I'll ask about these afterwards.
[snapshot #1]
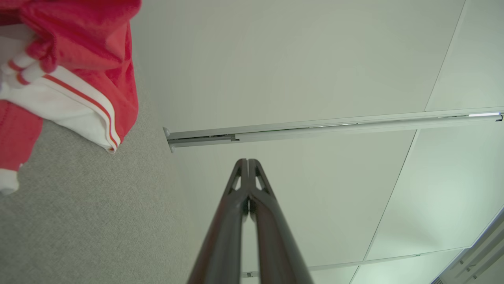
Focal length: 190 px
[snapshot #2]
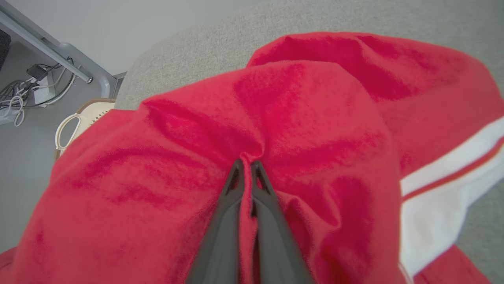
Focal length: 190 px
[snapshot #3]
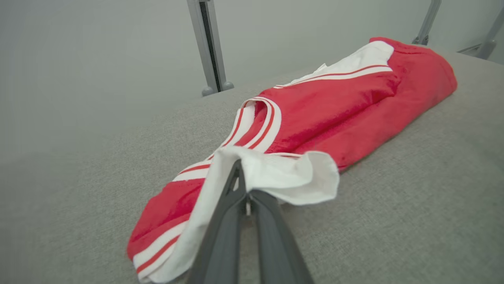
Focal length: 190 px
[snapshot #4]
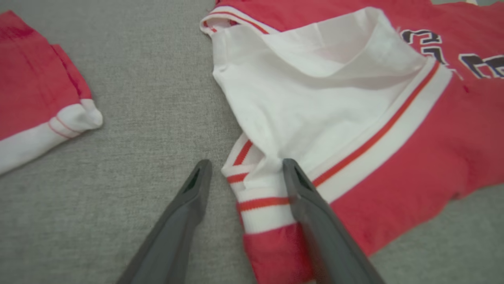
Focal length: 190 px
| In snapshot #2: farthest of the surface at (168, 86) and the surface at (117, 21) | the surface at (117, 21) |
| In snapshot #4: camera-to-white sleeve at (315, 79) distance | 11.2cm |
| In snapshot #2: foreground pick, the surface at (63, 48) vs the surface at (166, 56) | the surface at (166, 56) |
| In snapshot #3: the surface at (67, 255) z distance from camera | 14.2cm |
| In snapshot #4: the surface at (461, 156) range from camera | 9.8cm |
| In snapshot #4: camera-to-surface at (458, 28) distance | 18.1cm |
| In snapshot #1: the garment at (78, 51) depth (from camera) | 11.1cm |
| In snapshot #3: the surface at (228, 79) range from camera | 64.7cm |
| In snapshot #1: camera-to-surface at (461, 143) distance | 81.6cm |
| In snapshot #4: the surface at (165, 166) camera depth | 9.6cm |
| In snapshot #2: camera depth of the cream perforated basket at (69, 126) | 59.0cm |
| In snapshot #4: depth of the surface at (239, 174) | 9.3cm |
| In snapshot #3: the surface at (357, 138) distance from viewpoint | 18.0cm |
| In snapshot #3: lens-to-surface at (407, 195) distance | 15.1cm |
